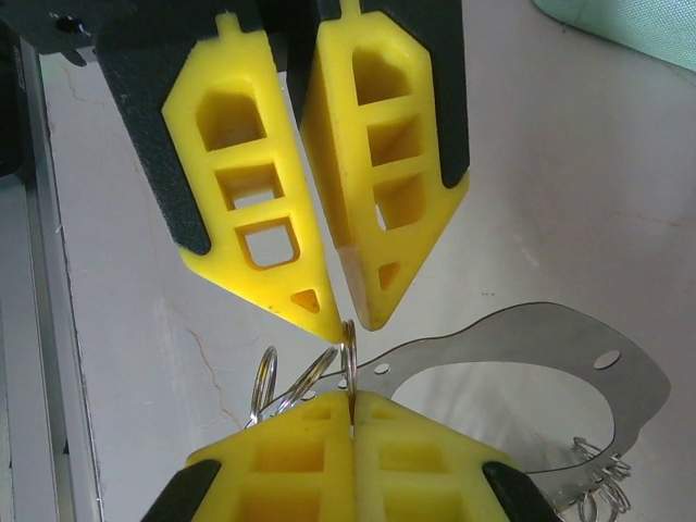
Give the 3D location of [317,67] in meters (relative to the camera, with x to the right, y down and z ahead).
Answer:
(-0.005, -0.035, 0.078)

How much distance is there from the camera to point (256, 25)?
0.070 m

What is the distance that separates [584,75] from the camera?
0.949ft

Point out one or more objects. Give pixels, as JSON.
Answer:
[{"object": "keyring", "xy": [348, 350]}]

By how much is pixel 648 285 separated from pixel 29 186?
38.9cm

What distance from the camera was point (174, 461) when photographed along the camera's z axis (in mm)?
217

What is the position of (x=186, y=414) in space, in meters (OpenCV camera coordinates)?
(-0.084, 0.081, 0.225)

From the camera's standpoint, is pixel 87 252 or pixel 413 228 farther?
pixel 87 252

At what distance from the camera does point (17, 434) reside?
22.7cm

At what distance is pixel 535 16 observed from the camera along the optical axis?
0.311 meters

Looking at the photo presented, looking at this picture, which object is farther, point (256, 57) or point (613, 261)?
point (613, 261)

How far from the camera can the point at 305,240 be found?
0.082 m

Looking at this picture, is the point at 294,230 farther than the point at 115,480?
No

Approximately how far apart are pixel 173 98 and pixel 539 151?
255 millimetres

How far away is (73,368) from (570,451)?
26.8cm

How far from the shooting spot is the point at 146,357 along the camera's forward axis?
0.778 ft

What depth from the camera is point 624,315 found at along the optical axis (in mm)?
230

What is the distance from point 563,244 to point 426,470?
0.214 meters
